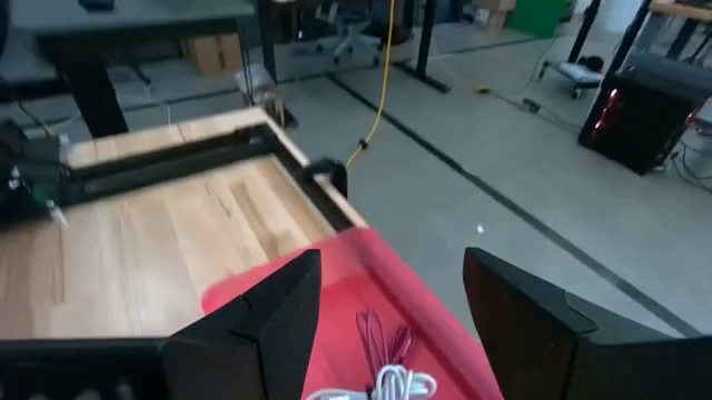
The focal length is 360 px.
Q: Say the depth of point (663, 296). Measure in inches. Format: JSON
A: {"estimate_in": 59.3}
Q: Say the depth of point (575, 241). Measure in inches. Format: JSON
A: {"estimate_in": 68.4}
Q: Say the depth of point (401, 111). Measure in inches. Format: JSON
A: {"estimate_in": 108.5}
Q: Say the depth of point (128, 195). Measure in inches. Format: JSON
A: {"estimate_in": 20.8}
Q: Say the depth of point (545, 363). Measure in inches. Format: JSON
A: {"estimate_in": 2.6}
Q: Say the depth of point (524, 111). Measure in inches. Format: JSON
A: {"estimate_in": 113.3}
